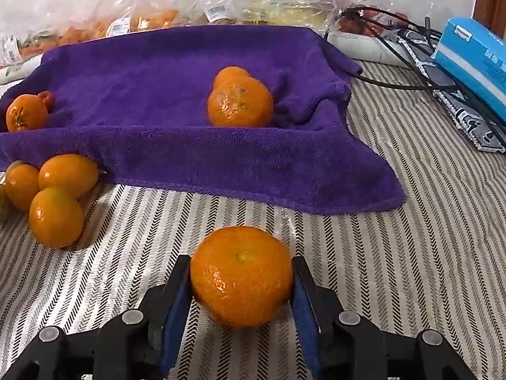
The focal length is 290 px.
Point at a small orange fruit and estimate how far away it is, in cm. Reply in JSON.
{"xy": [241, 276], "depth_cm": 9.7}
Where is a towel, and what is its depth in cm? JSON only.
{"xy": [131, 96], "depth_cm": 24.4}
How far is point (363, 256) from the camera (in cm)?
13.3
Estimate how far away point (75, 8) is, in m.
0.367
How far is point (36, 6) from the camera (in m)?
0.325
